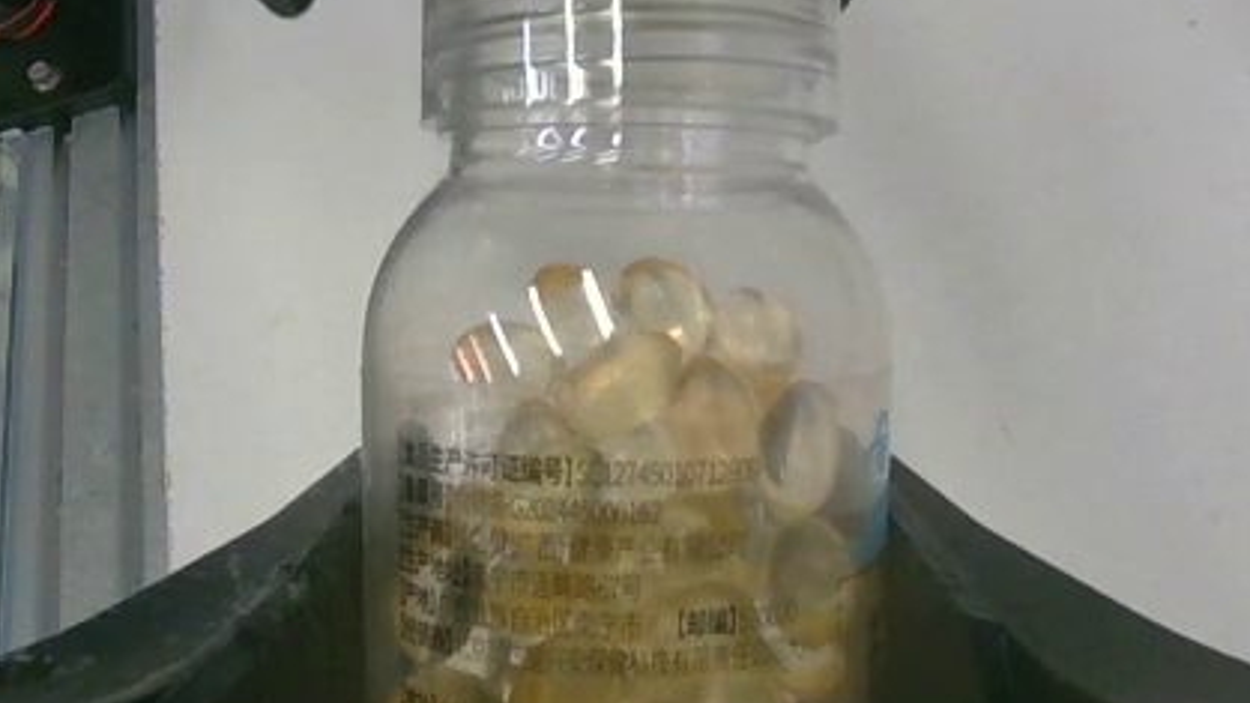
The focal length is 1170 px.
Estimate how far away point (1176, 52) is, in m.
0.421
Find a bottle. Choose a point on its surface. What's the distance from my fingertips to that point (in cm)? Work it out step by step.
Where the fingertips would meet: pixel (627, 457), depth ≈ 14.9 cm
Bottle: pixel (623, 363), depth ≈ 9.3 cm
Forward = object depth - fingertip depth = 9.3 - 14.9 = -5.6 cm
Right of the fingertips ≈ 0.0 cm
Down from the fingertips ≈ -1.4 cm
Straight-line distance = sqrt(forward^2 + right^2 + down^2) = sqrt((-5.6)^2 + 0.0^2 + (-1.4)^2) = 5.8 cm
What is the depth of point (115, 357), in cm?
42.6
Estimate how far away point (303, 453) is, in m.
0.390
